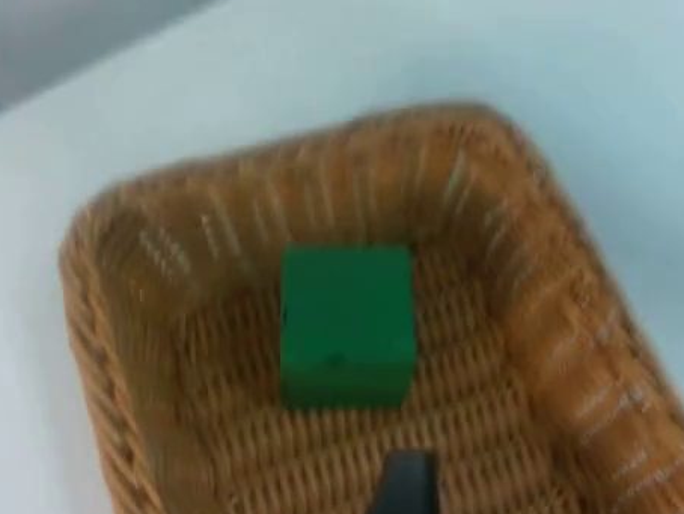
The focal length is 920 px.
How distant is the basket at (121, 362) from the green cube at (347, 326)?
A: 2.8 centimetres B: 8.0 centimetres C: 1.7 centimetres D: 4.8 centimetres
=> B
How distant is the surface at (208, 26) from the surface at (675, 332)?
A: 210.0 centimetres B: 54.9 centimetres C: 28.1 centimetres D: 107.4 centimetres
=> C
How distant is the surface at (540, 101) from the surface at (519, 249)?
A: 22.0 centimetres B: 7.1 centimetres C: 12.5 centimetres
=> C
